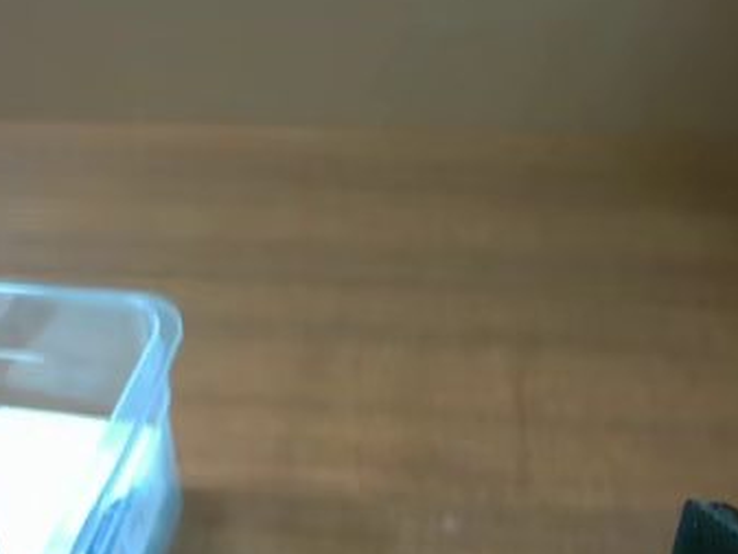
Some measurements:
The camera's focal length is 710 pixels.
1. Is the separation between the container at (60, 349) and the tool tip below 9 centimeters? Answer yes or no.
No
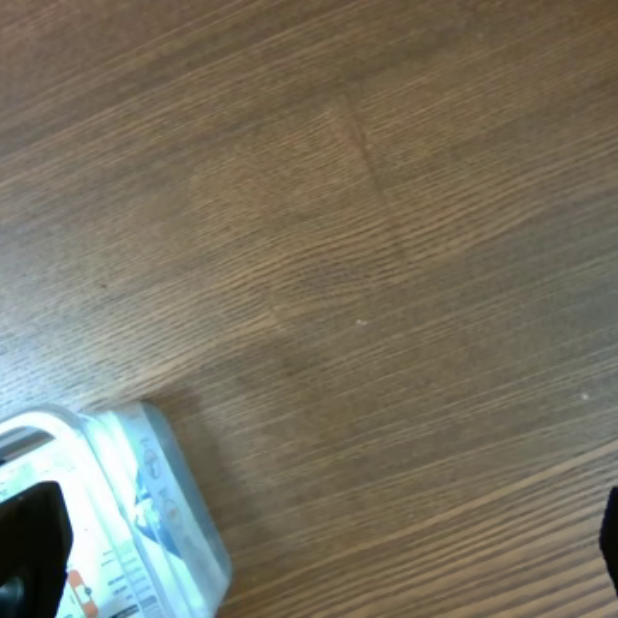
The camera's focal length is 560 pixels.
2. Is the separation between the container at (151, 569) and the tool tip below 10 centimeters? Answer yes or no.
No
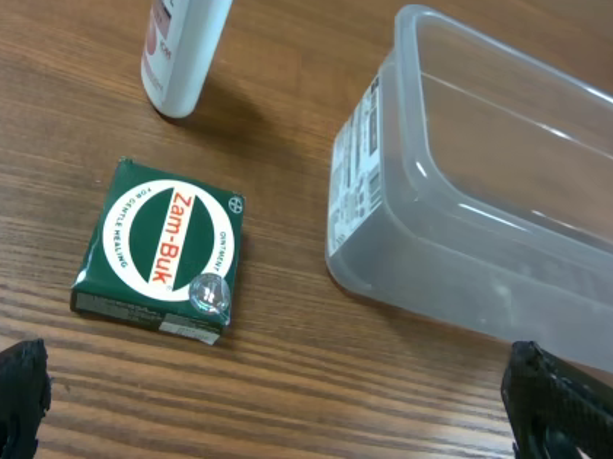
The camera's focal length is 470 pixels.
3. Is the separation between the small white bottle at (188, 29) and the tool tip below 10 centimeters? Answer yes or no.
No
